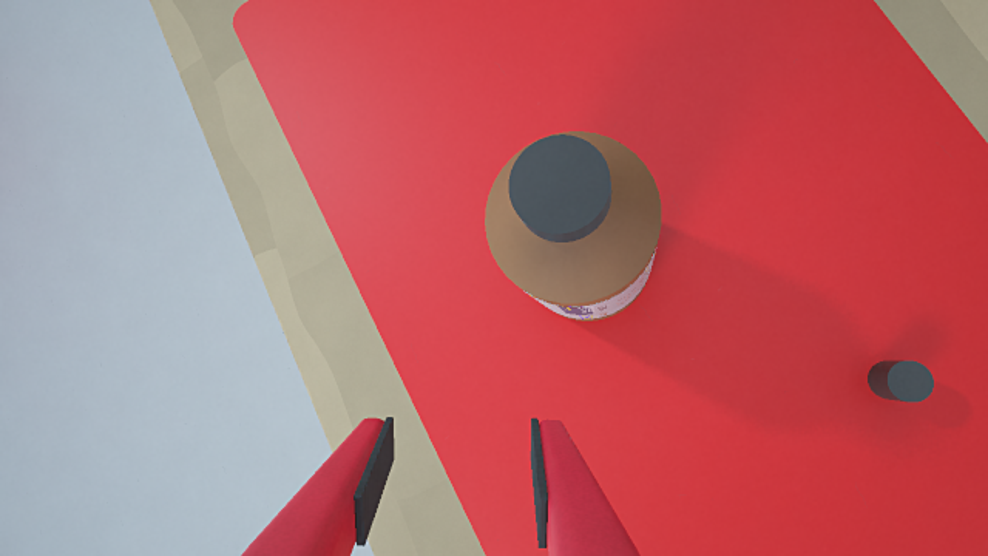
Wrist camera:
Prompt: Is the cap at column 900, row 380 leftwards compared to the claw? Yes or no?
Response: No.

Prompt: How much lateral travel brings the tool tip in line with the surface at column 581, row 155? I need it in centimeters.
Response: 3.3 centimeters to the right.

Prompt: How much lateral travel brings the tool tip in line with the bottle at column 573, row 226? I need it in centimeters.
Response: 3.1 centimeters to the right.

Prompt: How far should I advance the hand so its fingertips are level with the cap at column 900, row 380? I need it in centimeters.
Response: 9.0 centimeters.

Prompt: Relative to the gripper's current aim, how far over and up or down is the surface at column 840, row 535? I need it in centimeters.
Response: 15.7 centimeters to the right and 9.2 centimeters down.

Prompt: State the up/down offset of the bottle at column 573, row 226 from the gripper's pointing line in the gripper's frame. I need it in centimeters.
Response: 5.1 centimeters up.

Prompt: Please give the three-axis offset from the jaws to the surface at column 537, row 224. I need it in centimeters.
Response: 2.1 centimeters to the right, 5.1 centimeters up and 3.2 centimeters forward.

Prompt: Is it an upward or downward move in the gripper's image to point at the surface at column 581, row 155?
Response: Up.

